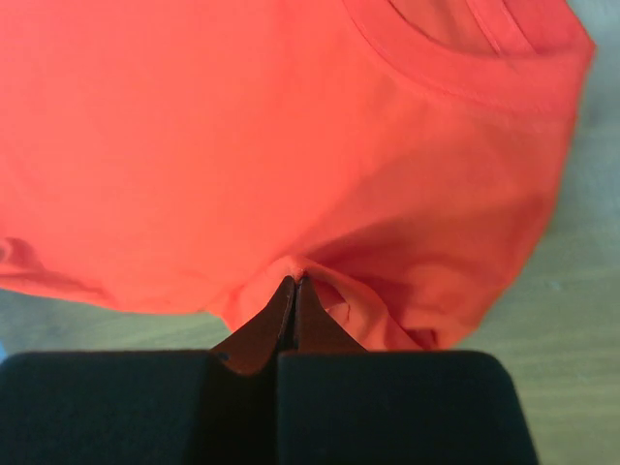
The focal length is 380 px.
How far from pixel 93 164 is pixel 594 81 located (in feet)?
1.088

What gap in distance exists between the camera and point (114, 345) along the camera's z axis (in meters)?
0.424

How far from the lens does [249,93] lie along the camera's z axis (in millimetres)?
220

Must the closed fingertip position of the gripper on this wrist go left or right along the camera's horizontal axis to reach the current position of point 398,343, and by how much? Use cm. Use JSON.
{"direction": "right", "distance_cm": 5.1}

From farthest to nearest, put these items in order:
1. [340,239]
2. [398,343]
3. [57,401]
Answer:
[340,239] > [398,343] > [57,401]

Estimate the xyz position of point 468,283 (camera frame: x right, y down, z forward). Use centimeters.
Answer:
(7.6, 2.4, 18.6)

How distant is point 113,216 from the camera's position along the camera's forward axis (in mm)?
319

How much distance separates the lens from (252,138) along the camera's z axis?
0.231 m

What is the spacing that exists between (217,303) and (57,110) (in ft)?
0.668

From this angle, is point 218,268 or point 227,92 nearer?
point 227,92

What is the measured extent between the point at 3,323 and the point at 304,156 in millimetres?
666

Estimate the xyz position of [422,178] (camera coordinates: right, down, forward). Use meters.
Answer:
(0.054, -0.027, 0.186)

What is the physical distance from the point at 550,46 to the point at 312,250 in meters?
0.152

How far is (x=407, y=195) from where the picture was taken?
0.630 ft

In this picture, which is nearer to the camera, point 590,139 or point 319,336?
point 319,336

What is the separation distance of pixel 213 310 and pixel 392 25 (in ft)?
0.764

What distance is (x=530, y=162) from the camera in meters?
0.158

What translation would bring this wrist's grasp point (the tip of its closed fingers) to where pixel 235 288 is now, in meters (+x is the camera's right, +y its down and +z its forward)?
(-0.050, 0.020, 0.131)

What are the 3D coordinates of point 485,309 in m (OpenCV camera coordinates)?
(0.085, 0.037, 0.187)

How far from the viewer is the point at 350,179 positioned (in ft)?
0.679

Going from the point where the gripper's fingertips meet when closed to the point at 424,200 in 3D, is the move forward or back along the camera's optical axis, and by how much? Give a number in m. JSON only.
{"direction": "forward", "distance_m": 0.038}

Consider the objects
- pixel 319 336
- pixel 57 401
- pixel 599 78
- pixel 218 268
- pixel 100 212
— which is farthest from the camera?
pixel 100 212

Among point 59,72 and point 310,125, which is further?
point 59,72

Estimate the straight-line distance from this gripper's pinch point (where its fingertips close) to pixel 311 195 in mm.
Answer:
86

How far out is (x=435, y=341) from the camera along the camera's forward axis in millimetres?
203

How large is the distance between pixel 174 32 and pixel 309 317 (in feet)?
0.686

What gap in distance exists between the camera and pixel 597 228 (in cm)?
15.8
